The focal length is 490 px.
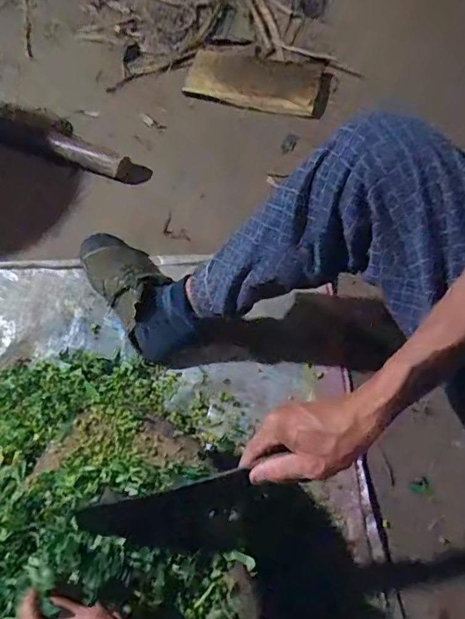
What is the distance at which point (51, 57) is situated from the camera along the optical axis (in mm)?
1076

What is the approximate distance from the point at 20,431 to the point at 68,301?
0.24 metres

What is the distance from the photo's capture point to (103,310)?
82.0 cm

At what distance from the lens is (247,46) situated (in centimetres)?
108.2

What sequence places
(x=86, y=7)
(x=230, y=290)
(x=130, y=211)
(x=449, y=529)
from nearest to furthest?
1. (x=230, y=290)
2. (x=449, y=529)
3. (x=130, y=211)
4. (x=86, y=7)

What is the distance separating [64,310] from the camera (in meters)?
0.82

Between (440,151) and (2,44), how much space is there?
1.04 meters

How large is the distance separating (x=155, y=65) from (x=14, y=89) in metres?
0.36

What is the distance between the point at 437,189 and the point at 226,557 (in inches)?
17.31

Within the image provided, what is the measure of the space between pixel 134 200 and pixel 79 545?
23.57 inches

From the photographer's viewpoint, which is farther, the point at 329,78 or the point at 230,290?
the point at 329,78

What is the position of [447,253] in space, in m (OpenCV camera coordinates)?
(0.200, -0.051, 0.476)

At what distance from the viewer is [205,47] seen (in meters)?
1.09

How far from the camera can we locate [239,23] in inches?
43.80

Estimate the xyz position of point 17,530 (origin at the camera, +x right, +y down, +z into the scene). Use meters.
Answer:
(-0.242, 0.249, 0.527)

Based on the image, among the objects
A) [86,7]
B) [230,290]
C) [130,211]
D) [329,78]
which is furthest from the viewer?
[86,7]

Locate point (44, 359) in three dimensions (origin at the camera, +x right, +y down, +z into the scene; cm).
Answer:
(-31.5, 8.4, 79.4)

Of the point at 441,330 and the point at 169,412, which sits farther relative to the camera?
the point at 169,412

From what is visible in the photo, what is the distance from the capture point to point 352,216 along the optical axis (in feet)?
1.66

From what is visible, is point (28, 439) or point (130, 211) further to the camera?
point (130, 211)

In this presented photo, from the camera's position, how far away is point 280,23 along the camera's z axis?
109.2 centimetres

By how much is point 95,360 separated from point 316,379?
1.174 feet

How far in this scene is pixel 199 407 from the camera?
0.77 meters
